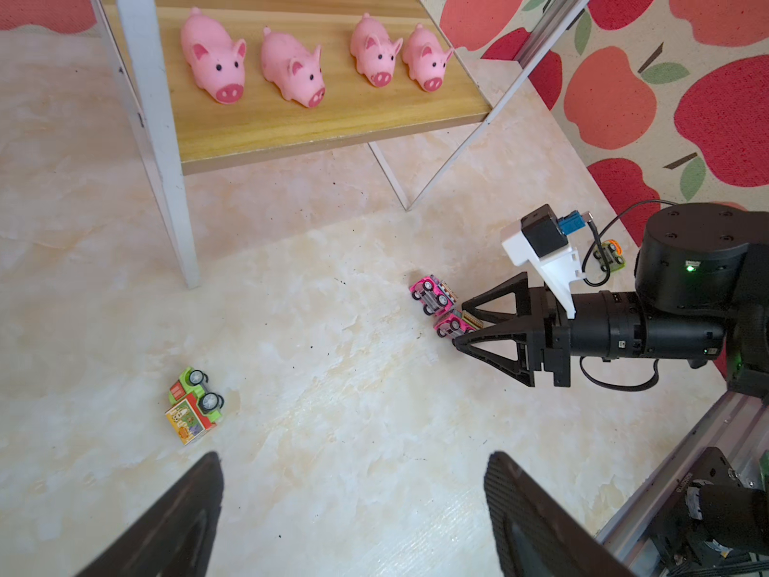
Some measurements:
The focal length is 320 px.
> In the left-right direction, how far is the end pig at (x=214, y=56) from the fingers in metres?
0.083 m to the left
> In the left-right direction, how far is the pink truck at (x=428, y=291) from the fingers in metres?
0.085 m to the right
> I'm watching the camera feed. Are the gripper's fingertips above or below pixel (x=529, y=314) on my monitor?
below
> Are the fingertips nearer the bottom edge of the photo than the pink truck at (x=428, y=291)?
yes
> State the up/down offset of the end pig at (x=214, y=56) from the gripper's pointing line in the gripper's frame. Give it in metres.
0.113 m up
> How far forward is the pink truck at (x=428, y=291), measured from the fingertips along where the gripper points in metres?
0.271 m
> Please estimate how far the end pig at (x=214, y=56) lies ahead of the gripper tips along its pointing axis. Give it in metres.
0.162 m
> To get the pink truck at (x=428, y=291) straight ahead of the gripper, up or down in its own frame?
down
